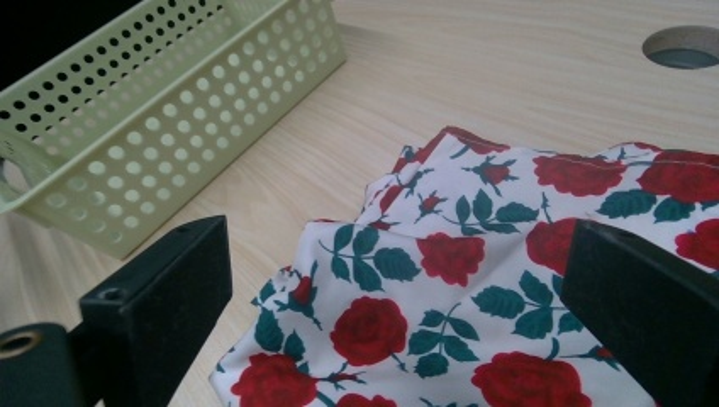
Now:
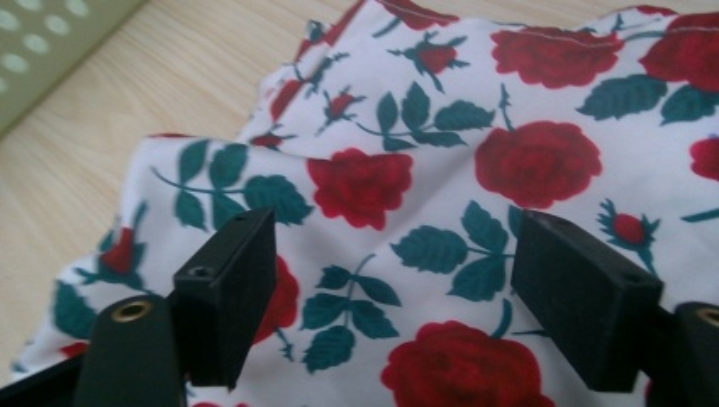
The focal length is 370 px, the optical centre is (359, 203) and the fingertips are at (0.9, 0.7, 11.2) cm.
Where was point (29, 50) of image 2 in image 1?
[203, 159]
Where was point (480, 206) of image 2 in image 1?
[532, 274]
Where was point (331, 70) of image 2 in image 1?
[422, 179]
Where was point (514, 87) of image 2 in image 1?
[551, 194]
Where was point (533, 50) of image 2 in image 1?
[563, 170]
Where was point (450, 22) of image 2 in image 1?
[503, 150]
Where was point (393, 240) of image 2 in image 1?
[473, 294]
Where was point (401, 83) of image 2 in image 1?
[471, 190]
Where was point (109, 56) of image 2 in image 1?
[249, 162]
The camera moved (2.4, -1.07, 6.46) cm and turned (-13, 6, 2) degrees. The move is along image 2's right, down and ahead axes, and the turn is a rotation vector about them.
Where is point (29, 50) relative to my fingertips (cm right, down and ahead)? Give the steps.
Same point in image 1: (203, 159)
Lens distortion: small
Without the rotation = (203, 159) rotated by (13, -6, -2) degrees = (141, 72)
Shift in x = 141 - 29 = 112 px
Pixels from centre = 141 - 359 = -218 px
Depth = (focal length × move right - pixels from centre × move ahead) / shift = (370 × 2.4 - (-218) × 6.46) / 112 = (888 - (-1408.28)) / 112 = 2296.28 / 112 = 20.5 cm
Right of the camera ≈ -18.4 cm
Down from the camera ≈ -8.6 cm
Offset = (right, down, depth) - fingertips = (-18.4, -8.6, 20.5) - (0.9, 0.7, 11.2) = (-19.3, -9.3, 9.3) cm
Between the fingers? no
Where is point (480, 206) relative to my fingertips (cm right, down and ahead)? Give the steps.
Same point in image 1: (532, 274)
Lens distortion: small
Without the rotation = (532, 274) rotated by (13, -6, -2) degrees = (485, 183)
Shift in y = 183 - 206 = -23 px
Pixels from centre = 183 - 203 = -20 px
Depth = (focal length × move down - pixels from centre × move ahead) / shift = (370 × (-1.07) - (-20) × 6.46) / (-23) = (-395.9 - (-129.2)) / (-23) = -266.7 / (-23) = 11.6 cm
Right of the camera = (x - centre x) × depth / focal length = (480 - 359) × 11.6 / 370 = 3.8 cm
Down from the camera = (y - centre y) × depth / focal length = (206 - 203) × 11.6 / 370 = 0.1 cm
Offset = (right, down, depth) - fingertips = (3.8, 0.1, 11.6) - (0.9, 0.7, 11.2) = (2.9, -0.6, 0.4) cm
Between the fingers? maybe
